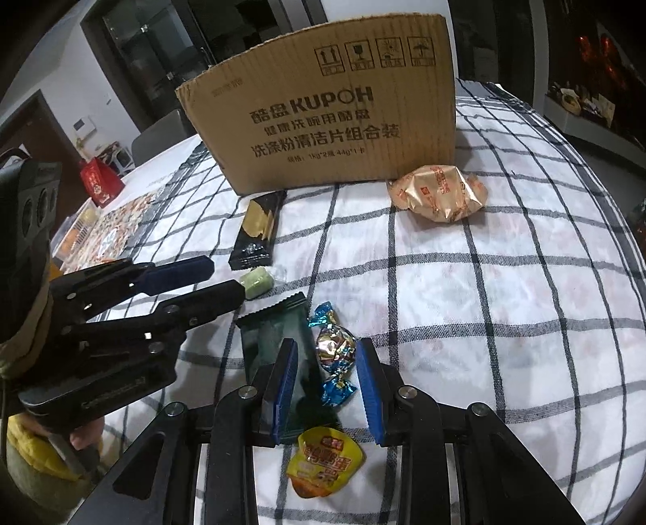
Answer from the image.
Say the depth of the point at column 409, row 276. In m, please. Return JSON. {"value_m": 0.162}
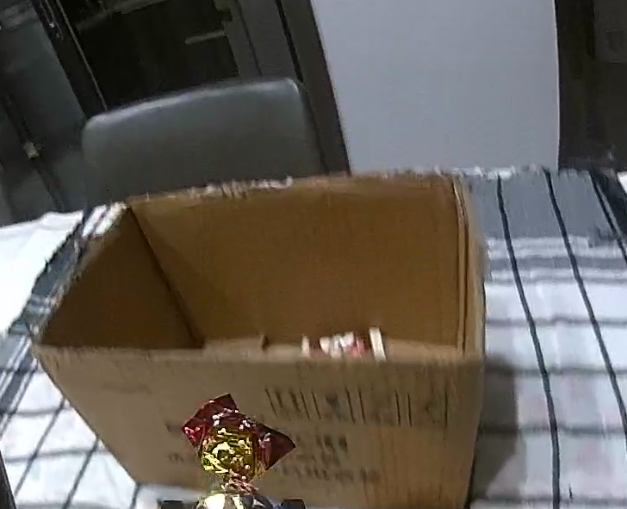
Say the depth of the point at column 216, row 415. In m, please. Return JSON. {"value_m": 0.122}
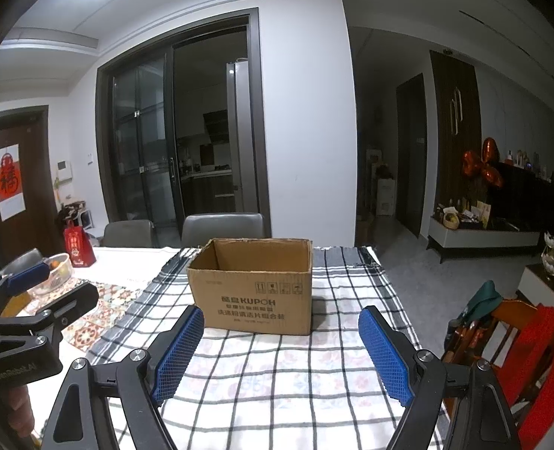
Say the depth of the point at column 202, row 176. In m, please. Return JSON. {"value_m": 3.592}
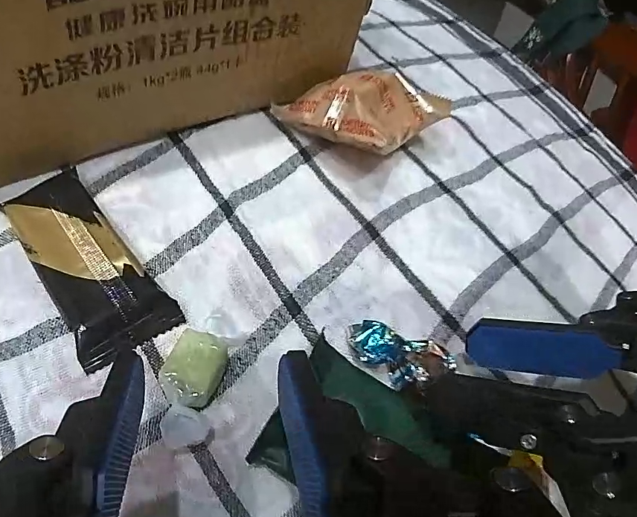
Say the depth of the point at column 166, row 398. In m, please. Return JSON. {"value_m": 0.143}
